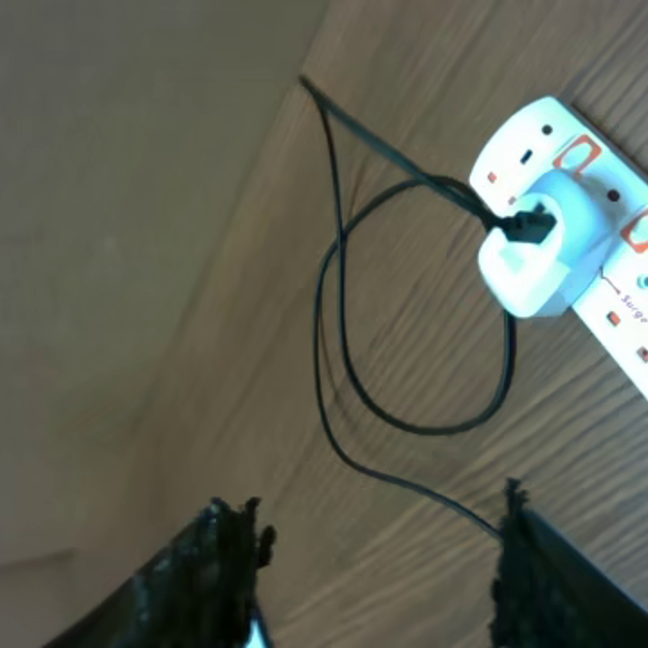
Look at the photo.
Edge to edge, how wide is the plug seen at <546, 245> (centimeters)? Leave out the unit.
6.7
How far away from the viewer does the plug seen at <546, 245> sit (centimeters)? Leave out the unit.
27.0
